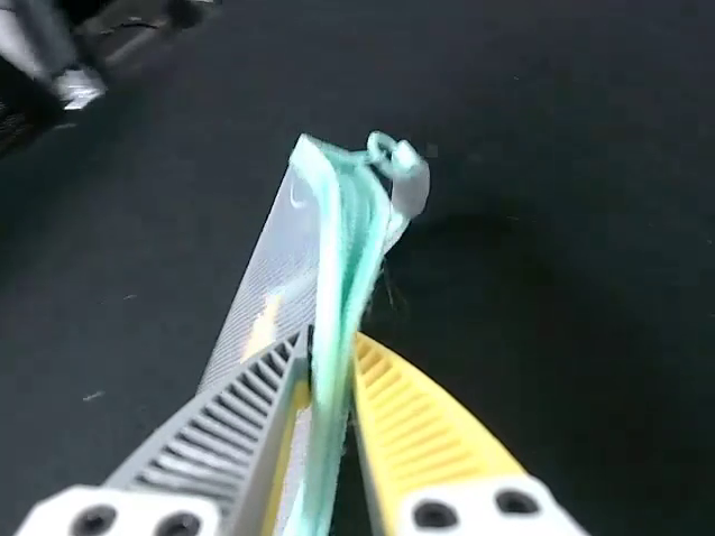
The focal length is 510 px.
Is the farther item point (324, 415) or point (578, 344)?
point (578, 344)

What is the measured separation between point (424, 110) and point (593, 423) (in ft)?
0.69

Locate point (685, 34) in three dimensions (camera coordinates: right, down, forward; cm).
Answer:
(19.3, -13.8, 29.7)

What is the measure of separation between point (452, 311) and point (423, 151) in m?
0.11

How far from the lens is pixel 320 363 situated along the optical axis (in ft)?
0.40

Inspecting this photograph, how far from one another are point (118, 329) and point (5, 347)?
10.1 cm

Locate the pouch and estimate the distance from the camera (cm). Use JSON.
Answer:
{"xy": [333, 212], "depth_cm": 12.9}

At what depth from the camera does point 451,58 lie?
13.39 inches

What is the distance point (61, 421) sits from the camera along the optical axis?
332 millimetres

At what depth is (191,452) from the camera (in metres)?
0.09

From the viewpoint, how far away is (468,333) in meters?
0.27

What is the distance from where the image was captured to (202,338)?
1.056 ft

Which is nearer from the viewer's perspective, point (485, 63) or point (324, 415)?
point (324, 415)

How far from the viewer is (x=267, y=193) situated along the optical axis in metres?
0.35

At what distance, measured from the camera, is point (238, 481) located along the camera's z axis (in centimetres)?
8.4

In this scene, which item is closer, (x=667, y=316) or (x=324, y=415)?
(x=324, y=415)

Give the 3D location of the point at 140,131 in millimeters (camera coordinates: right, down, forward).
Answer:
(-173, -109, 406)

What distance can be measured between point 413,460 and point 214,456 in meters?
0.04
